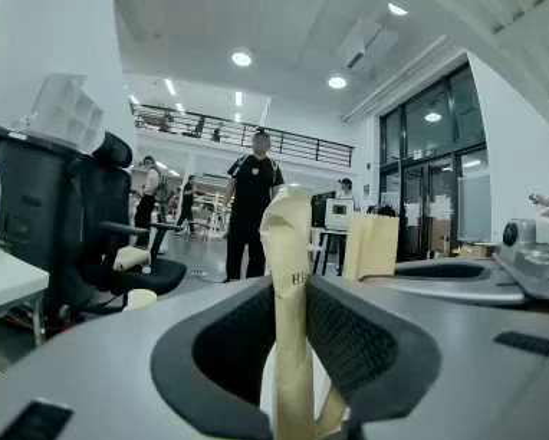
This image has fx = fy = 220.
What's the z-distance of the paper packet at (292, 335) from the camera? Use metres. Answer in a sentence.
The distance from the camera to the paper packet at (292, 335) comes out to 0.11 meters.
Please compare pixel (259, 39) and pixel (459, 209) and say which is nearer to the camera. Answer in a sentence.
Of pixel (259, 39) and pixel (459, 209), the shallower in depth is pixel (459, 209).
Give me the difference in range between pixel (321, 61) and pixel (145, 271), the first being farther. Use metres. Answer in a sentence.
From the camera, pixel (321, 61) is more distant than pixel (145, 271) by 3.94 meters.
